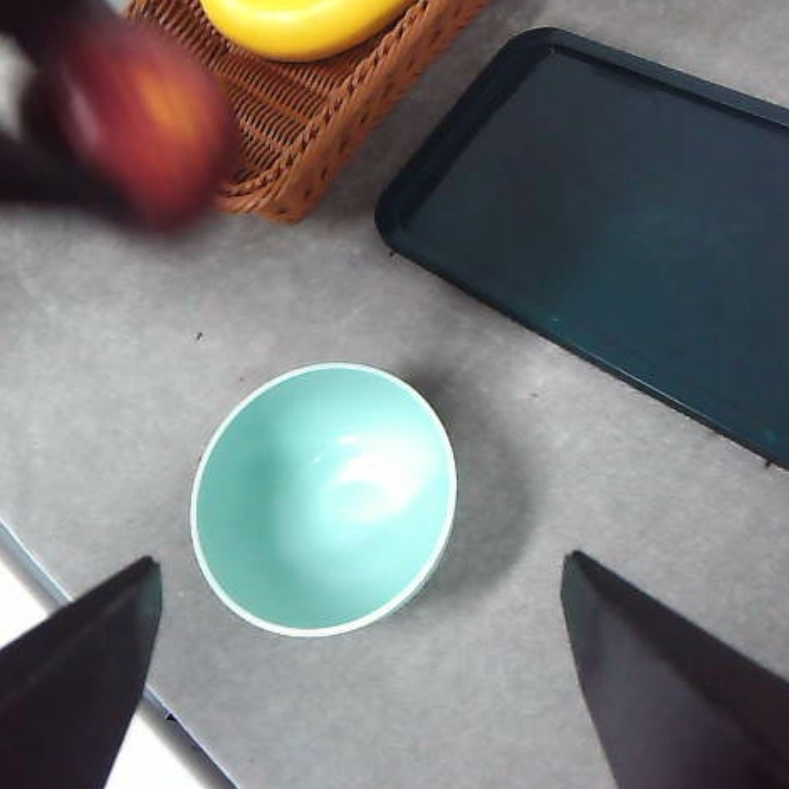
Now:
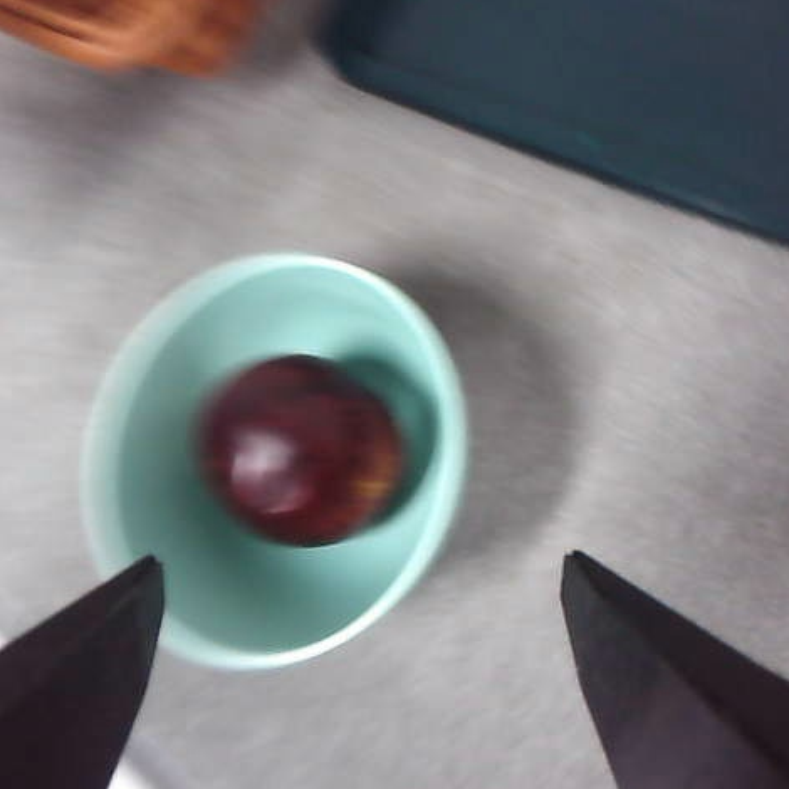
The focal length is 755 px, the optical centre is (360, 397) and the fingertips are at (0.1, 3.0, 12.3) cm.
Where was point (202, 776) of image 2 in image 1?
[222, 738]
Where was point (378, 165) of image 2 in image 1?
[405, 307]
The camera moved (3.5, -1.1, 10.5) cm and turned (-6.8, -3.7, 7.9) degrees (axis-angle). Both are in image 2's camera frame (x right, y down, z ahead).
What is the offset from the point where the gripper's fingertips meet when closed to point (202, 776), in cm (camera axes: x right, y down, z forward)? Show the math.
In image 1: (222, 738)
Lens distortion: small
Without the rotation = (222, 738) rotated by (6.8, 3.7, -7.9) degrees = (316, 645)
Shift in y = 645 - 776 = -131 px
Pixels from centre = 645 - 397 = 248 px
Depth = (focal length × move down - pixels from centre × move ahead) / shift = (755 × (-1.1) - 248 × 10.5) / (-131) = (-830.5 - 2604) / (-131) = -3434.5 / (-131) = 26.2 cm
Right of the camera = (x - centre x) × depth / focal length = (202 - 360) × 26.2 / 755 = -5.5 cm
Down from the camera = (y - centre y) × depth / focal length = (776 - 397) × 26.2 / 755 = 13.2 cm
From the fingertips = (right, down, depth) - fingertips = (-5.5, 13.2, 26.2) - (0.1, 3.0, 12.3) = (-5.6, 10.2, 13.9) cm
Would closing now pinch that exact spot? no
